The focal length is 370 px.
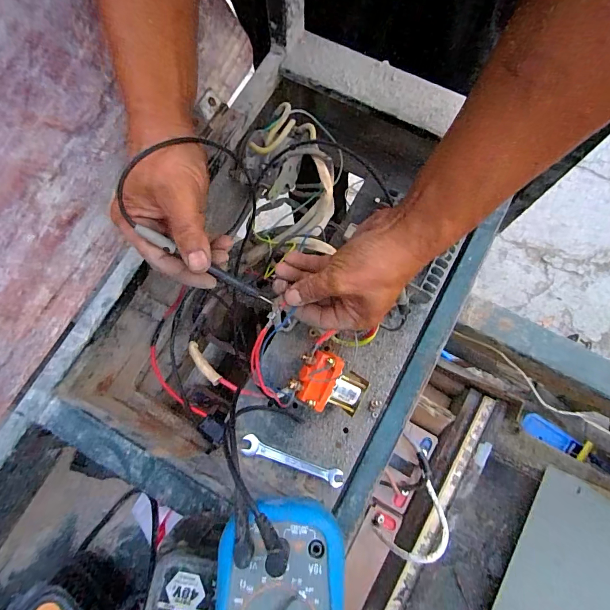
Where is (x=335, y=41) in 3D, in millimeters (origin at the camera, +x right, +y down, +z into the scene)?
(33, -291, 409)

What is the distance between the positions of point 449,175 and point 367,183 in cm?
25.2

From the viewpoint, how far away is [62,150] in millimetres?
302

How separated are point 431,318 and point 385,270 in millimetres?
77

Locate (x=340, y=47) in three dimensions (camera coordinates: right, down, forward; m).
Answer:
(0.039, -0.277, 0.400)

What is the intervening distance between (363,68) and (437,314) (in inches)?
10.76

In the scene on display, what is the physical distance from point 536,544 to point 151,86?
33.44 inches

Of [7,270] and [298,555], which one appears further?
[7,270]

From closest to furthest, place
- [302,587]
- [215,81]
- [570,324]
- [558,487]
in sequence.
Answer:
[302,587] → [215,81] → [558,487] → [570,324]

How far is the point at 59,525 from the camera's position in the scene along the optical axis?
0.407 m

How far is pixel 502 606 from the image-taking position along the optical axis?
620mm

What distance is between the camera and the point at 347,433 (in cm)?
43.0

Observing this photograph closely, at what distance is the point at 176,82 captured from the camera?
0.945 ft

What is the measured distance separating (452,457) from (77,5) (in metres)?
0.643

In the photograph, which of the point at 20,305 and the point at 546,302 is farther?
the point at 546,302

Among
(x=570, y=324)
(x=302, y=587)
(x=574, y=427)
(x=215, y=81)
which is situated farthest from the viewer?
(x=570, y=324)

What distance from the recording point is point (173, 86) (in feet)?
0.941

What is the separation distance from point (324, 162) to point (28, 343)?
0.320 meters

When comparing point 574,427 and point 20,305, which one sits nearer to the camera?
point 20,305

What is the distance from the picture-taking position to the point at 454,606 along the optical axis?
653 millimetres

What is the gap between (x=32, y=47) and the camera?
27.4 cm

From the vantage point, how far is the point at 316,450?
426mm

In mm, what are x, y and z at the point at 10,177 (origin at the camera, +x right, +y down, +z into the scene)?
(-226, -97, 284)
